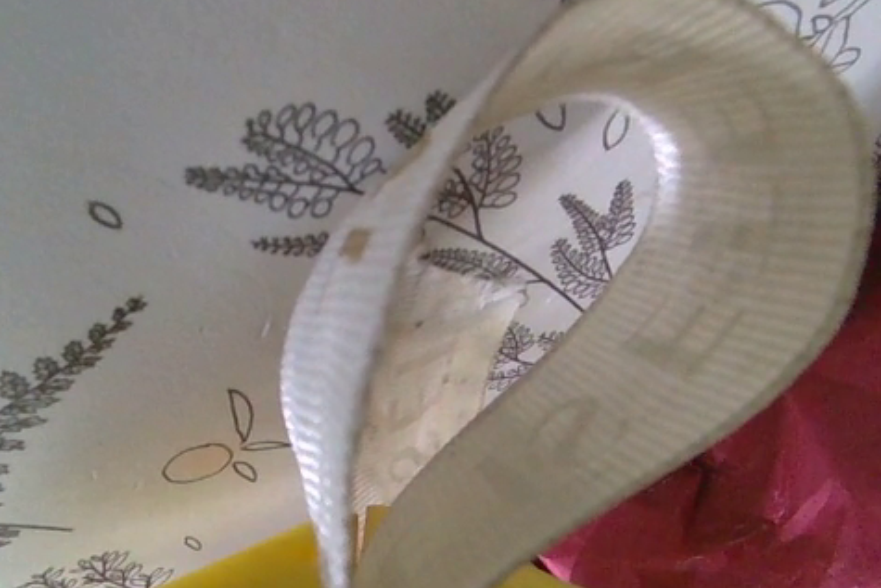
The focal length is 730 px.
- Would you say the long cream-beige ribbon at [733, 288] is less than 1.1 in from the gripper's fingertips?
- No.
